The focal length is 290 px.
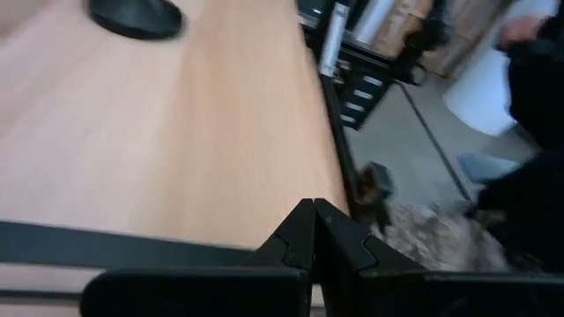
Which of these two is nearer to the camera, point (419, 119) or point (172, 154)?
point (172, 154)

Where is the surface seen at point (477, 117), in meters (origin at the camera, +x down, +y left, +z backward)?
(-0.396, -1.722, -2.525)

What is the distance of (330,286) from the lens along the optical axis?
3.07 inches

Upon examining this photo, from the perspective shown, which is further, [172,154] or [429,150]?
[429,150]

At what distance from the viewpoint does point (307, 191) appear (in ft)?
1.126

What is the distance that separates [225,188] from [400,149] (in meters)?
1.707

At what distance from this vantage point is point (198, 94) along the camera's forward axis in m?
0.381

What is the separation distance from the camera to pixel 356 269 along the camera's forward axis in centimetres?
5.9

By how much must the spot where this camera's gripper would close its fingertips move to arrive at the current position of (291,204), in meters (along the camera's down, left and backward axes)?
(0.030, 0.003, -0.214)

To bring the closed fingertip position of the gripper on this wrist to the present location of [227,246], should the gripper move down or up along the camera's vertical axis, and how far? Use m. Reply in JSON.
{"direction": "down", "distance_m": 0.060}

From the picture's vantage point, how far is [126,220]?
25.0cm

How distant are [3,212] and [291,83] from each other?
38.4 centimetres

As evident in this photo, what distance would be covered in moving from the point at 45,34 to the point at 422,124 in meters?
2.211

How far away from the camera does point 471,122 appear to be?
101.01 inches

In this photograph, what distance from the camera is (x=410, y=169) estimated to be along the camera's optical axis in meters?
1.712

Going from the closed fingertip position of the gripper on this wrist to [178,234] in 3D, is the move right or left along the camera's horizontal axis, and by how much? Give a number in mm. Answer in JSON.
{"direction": "left", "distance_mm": 106}

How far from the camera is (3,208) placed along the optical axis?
0.224 meters

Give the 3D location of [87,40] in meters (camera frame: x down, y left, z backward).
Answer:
(-0.159, 0.259, -0.372)

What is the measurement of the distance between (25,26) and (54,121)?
0.166 metres

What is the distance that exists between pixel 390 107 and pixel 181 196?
6.789 ft

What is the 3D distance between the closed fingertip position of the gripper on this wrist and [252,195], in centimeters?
20.9

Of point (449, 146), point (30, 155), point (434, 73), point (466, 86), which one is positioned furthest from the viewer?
point (434, 73)

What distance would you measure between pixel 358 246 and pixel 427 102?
8.732 feet

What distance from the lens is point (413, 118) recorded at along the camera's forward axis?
83.71 inches

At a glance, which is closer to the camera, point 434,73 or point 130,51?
point 130,51

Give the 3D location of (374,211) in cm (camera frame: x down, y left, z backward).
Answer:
(6.2, -11.2, -35.3)

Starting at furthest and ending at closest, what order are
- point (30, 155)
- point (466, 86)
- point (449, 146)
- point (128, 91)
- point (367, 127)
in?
point (466, 86), point (449, 146), point (367, 127), point (128, 91), point (30, 155)
